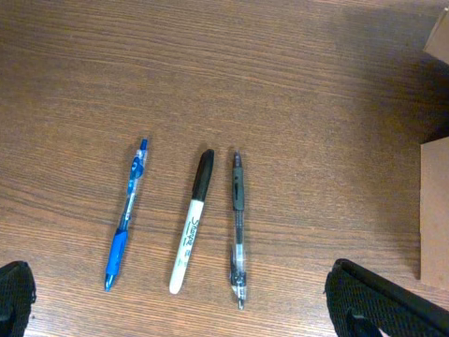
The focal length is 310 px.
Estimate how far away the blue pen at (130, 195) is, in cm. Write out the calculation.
True size ~ 14.4 cm
Opposite edges: (107, 291), (145, 139)
Apparent size = sqrt((145 - 107)**2 + (291 - 139)**2) = 157 px
Distance from the camera = focal length * true size / apparent size = 310 * 14.4 / 157 = 28.4 cm
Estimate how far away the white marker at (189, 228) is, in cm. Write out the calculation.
True size ~ 13.5 cm
Opposite edges: (174, 293), (209, 150)
Apparent size = sqrt((209 - 174)**2 + (293 - 150)**2) = 147 px
Distance from the camera = focal length * true size / apparent size = 310 * 13.5 / 147 = 28.5 cm
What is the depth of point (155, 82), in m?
0.311
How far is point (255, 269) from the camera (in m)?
0.283
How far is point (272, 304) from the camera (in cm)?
27.8
